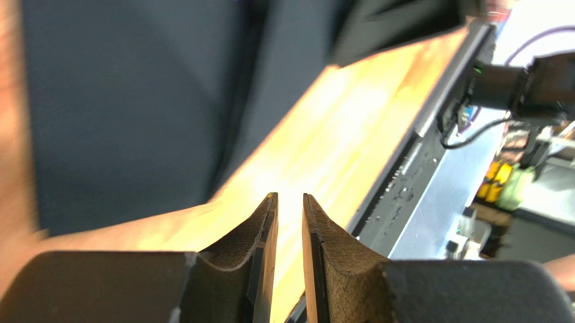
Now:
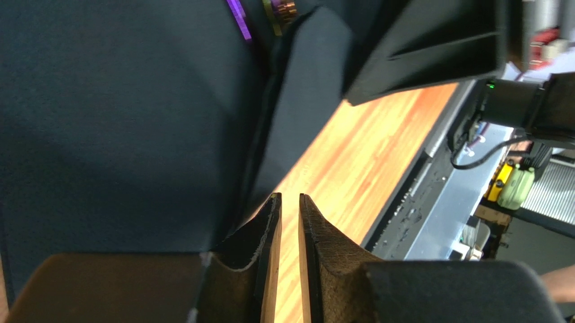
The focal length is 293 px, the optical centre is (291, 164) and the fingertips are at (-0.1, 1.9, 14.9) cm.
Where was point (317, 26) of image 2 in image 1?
out of view
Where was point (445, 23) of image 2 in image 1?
out of view
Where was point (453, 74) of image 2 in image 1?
[431, 30]
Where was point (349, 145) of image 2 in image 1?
[335, 114]
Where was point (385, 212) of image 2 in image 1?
[378, 188]
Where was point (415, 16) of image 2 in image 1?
out of view
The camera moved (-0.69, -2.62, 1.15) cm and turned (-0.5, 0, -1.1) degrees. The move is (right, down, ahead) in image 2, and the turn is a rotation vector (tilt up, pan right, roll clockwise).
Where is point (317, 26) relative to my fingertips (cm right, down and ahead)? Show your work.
In image 1: out of view, so can't triangulate
Depth by eye ≈ 14.4 cm
Right of the camera = (x - centre x) · depth / focal length = (317 - 291) · 14.4 / 293 = 1.3 cm
Down from the camera = (y - centre y) · depth / focal length = (26 - 164) · 14.4 / 293 = -6.8 cm
From the fingertips = (right, down, depth) - fingertips = (1.3, -6.8, 14.4) - (-0.1, 1.9, 14.9) = (1.4, -8.7, -0.5) cm
Would the fingertips close on that exact spot? no
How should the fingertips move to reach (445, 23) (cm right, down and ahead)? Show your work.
In image 1: out of view, so can't triangulate
Depth by eye ≈ 14.0 cm
Right of the camera ≈ 7.5 cm
Down from the camera ≈ -6.8 cm
From the fingertips = (right, down, depth) - fingertips = (7.5, -6.8, 14.0) - (-0.1, 1.9, 14.9) = (7.6, -8.7, -0.9) cm
Would the fingertips close on that exact spot? no
